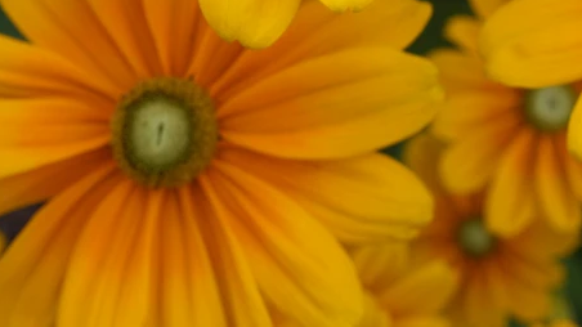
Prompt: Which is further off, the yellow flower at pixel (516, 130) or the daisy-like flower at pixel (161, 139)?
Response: The yellow flower.

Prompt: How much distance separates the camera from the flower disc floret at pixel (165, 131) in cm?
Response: 29.8 centimeters.

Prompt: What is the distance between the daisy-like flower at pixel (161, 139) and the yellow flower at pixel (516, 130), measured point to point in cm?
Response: 10.5 centimeters.

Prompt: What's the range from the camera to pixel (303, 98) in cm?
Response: 29.9 centimeters.

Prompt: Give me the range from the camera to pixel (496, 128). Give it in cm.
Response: 36.7 centimeters.

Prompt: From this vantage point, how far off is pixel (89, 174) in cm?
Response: 30.6 centimeters.

